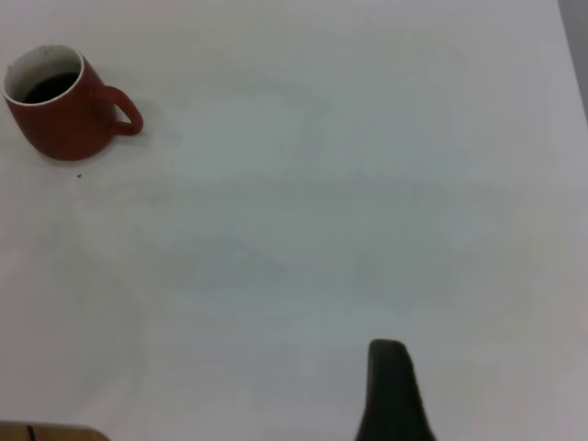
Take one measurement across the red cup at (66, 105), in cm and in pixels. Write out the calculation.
Physical span ≈ 9.3 cm
Edges: (30, 142), (97, 75)
Span in the image = √((97 − 30)² + (142 − 75)²) = 95 px
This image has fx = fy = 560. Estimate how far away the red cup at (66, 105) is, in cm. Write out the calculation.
Depth = focal length × physical span ÷ span in the image = 560 × 9.3 ÷ 95 = 54.8 cm
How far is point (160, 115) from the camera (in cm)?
60.0
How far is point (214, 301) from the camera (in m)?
0.50
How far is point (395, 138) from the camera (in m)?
0.58
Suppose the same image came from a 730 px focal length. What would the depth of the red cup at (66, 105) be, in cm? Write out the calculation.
Depth = focal length × physical span ÷ span in the image = 730 × 9.3 ÷ 95 = 71.5 cm
